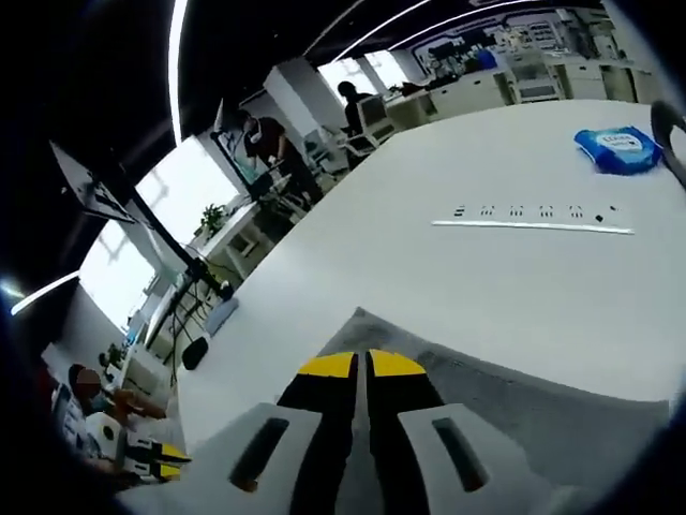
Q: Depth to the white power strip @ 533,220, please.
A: 204mm.
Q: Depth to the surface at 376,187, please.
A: 530mm.
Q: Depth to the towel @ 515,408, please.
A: 98mm.
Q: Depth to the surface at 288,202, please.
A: 2124mm.
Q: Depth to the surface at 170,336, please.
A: 2817mm.
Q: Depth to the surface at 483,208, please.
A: 269mm.
